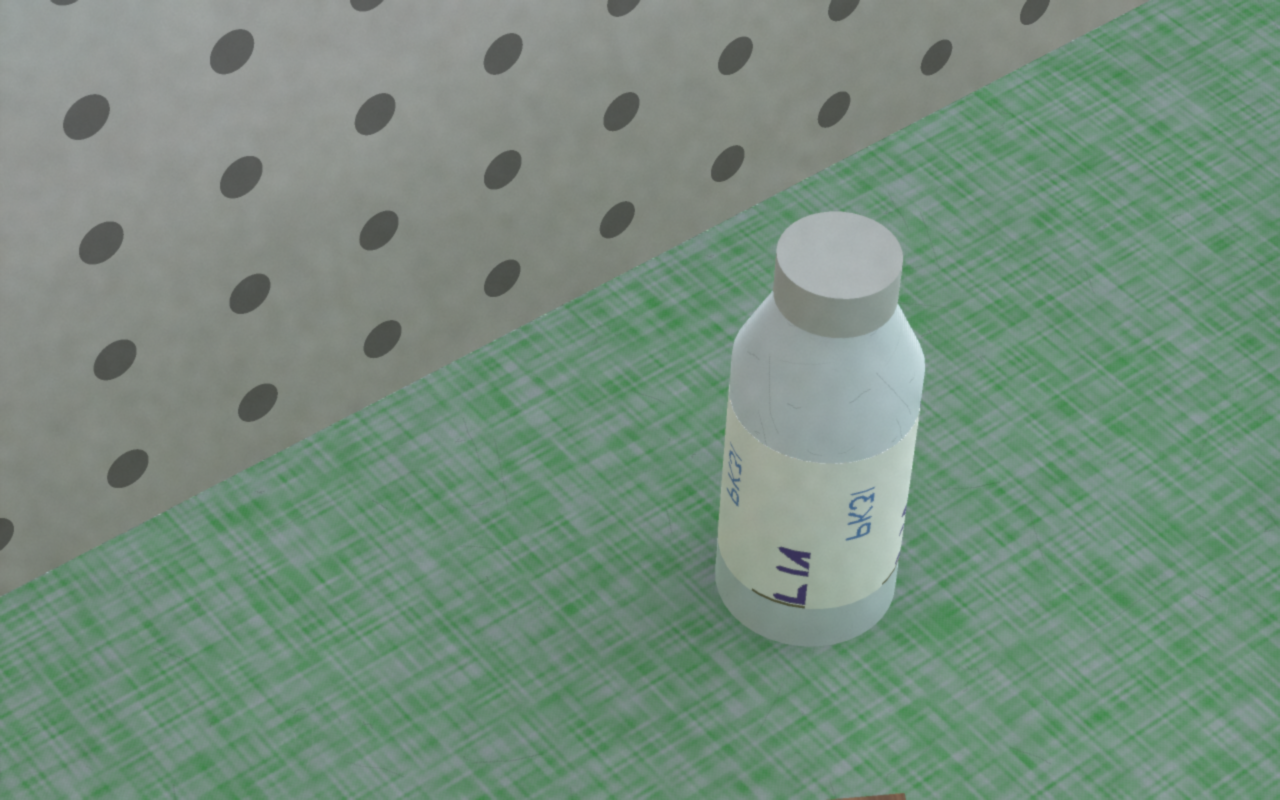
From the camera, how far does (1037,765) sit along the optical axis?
81.1 centimetres

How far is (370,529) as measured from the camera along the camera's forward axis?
85.8 centimetres

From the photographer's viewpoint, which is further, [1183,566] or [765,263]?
[765,263]

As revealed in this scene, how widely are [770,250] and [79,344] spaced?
0.24 metres

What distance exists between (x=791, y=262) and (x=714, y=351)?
0.476 feet

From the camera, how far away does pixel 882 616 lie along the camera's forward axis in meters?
0.84

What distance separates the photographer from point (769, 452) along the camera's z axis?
789 mm

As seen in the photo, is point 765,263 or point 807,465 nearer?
point 807,465

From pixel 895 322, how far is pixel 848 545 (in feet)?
0.21

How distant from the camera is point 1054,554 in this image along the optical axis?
33.85 inches

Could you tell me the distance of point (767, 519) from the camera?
0.81 m

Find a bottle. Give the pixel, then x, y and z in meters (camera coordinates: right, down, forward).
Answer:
[820, 437], at (0.043, 0.009, 0.779)

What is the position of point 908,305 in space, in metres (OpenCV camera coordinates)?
(0.076, -0.027, 0.924)

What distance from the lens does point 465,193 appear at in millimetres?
1118

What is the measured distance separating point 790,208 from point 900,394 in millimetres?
179

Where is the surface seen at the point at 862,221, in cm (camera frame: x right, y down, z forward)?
(5.3, -4.3, 77.6)

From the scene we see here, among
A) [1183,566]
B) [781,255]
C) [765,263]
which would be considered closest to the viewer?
[781,255]

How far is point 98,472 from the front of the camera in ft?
3.55
